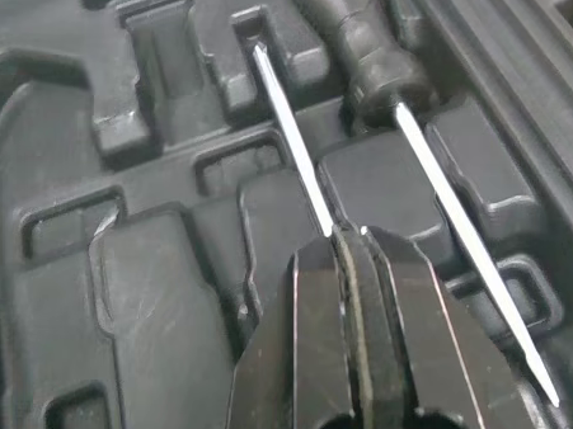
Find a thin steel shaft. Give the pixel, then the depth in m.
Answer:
[290, 127], 0.128 m

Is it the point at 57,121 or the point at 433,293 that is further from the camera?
the point at 57,121

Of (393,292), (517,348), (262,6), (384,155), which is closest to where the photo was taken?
(393,292)

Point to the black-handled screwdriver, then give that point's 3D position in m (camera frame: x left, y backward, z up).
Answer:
(342, 6), at (-0.015, -0.133, 0.057)

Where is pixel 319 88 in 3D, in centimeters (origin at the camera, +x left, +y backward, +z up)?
(-0.9, -13.6, 3.5)

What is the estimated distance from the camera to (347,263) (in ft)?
0.26

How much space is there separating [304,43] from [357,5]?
1.8cm

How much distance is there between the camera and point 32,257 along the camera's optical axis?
0.14m

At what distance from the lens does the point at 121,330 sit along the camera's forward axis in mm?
110

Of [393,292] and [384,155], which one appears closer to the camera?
[393,292]

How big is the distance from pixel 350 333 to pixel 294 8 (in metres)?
0.11

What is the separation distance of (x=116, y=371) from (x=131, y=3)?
0.12 metres

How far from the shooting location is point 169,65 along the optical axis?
0.499 feet

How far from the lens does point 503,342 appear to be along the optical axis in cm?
10.0

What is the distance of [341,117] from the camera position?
13.6cm

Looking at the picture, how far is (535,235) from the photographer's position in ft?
0.35

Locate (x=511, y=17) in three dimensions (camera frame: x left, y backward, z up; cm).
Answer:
(-5.7, -12.1, 5.0)

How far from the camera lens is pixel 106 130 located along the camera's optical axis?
0.14 meters

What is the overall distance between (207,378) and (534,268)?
0.242 feet
